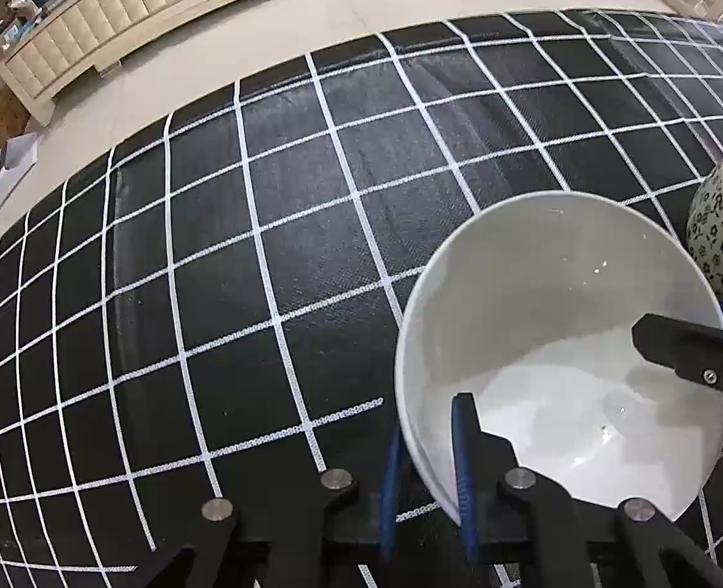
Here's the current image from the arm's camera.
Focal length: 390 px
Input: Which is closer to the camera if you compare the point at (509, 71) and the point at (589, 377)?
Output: The point at (589, 377)
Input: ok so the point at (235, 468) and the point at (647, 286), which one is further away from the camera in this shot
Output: The point at (235, 468)
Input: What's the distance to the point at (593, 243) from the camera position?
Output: 114 millimetres
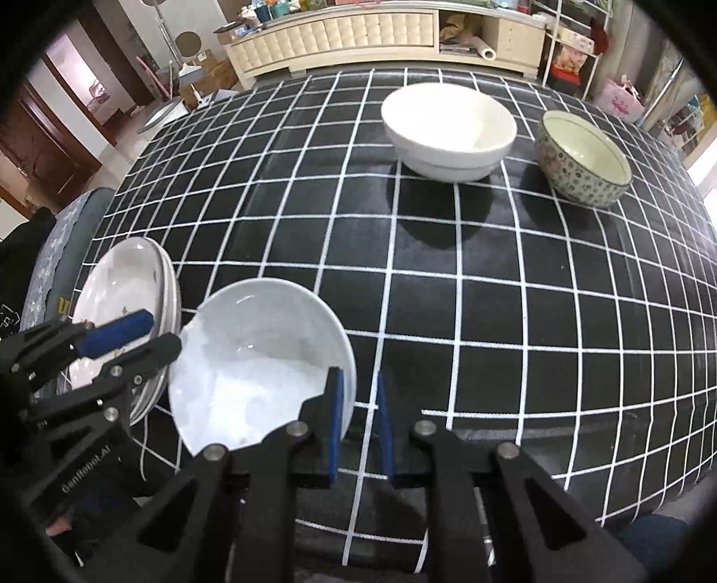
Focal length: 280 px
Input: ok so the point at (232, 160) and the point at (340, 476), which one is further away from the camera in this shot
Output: The point at (232, 160)
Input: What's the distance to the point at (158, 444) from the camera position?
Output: 172 millimetres
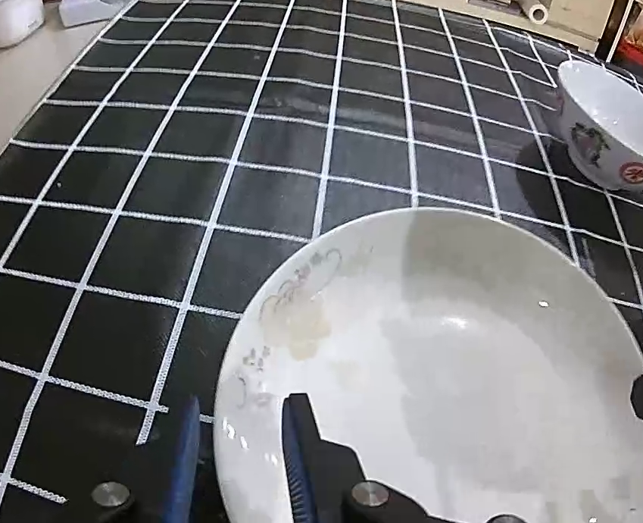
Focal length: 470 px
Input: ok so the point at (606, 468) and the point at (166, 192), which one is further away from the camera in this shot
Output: The point at (166, 192)
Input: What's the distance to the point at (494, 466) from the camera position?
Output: 163 millimetres
